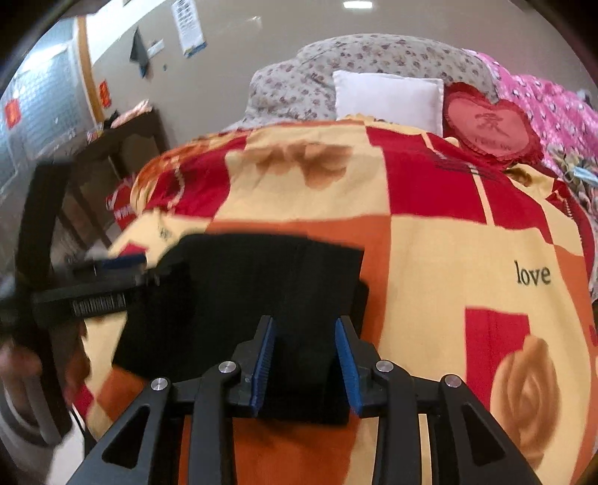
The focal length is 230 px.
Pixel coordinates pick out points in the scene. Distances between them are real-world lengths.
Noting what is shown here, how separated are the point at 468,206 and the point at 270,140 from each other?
382 millimetres

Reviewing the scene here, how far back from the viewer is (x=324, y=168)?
0.291 meters

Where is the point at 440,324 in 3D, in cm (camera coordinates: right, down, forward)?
(12.1, 5.2, 16.9)

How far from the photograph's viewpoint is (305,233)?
266 mm

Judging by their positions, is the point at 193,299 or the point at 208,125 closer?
the point at 193,299

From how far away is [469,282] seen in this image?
18.1cm

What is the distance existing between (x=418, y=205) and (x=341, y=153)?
0.125 meters

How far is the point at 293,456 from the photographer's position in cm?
11.5

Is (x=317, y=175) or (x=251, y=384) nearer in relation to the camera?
(x=251, y=384)

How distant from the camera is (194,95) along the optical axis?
3.515 feet

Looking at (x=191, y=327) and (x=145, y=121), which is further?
(x=145, y=121)

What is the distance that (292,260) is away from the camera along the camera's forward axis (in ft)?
0.582

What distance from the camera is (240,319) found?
0.160m

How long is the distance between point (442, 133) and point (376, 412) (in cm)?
84.0

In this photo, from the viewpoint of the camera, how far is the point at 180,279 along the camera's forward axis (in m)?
0.171

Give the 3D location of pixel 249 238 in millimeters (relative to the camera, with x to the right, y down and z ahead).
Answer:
(-44, -23, 194)

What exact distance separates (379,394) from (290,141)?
17.44 inches

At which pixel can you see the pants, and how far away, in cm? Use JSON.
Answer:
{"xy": [261, 294], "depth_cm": 16.8}
